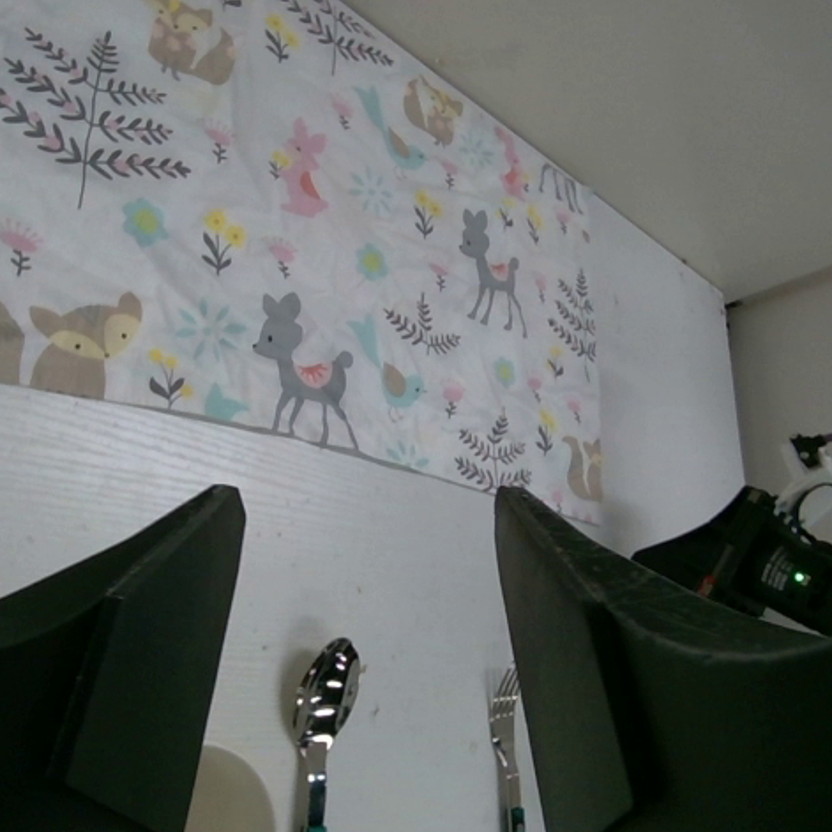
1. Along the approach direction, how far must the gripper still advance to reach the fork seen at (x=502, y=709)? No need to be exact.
3 inches
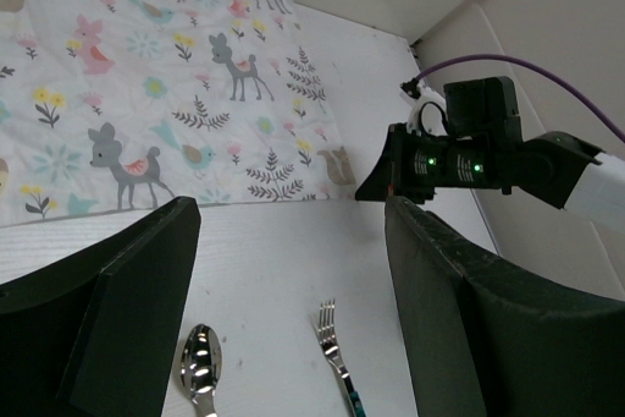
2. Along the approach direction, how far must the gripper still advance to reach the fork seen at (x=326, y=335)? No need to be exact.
4 inches
